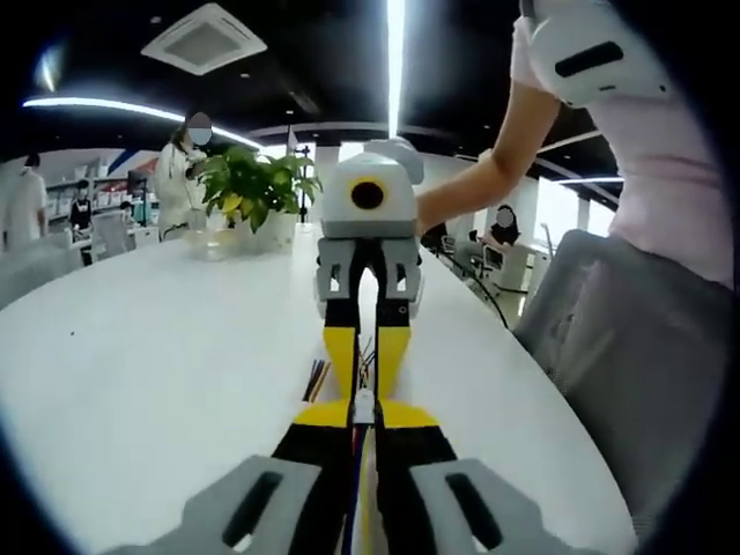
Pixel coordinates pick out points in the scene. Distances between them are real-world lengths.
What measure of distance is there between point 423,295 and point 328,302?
285 mm

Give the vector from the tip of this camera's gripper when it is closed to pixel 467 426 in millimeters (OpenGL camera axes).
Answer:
(76, -51, -24)

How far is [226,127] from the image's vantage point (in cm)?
380.2

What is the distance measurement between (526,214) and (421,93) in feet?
11.25

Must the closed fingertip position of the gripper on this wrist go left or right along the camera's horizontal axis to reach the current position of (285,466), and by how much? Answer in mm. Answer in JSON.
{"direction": "left", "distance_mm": 21}

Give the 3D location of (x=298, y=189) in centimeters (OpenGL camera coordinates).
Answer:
(-20.7, 29.5, -66.8)

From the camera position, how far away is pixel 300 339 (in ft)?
0.82

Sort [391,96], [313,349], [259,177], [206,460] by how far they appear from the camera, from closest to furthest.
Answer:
[206,460]
[313,349]
[259,177]
[391,96]

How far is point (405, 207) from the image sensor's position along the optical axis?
0.18 m

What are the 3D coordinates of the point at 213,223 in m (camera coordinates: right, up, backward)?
(-0.477, 0.197, -0.625)

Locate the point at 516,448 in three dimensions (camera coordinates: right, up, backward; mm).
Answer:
(105, -113, -121)

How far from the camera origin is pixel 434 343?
0.868 feet

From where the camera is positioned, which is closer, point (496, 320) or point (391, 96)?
point (496, 320)

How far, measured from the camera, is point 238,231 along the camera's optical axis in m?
0.60

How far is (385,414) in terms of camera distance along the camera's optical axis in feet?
0.31

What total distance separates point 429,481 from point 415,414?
4.2cm

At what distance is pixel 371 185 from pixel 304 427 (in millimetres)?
154

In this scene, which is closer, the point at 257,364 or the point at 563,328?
the point at 257,364

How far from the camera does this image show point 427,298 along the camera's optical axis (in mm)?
409

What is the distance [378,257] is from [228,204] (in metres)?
0.52

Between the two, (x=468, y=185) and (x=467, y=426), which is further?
(x=468, y=185)

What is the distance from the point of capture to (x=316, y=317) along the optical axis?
307mm

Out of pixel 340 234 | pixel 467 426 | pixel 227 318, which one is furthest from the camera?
pixel 227 318

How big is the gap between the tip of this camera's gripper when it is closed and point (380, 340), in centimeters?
3.3

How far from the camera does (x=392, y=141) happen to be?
0.18 meters

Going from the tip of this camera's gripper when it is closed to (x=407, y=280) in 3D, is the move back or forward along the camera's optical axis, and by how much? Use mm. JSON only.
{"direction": "forward", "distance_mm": 55}

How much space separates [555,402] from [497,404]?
66mm
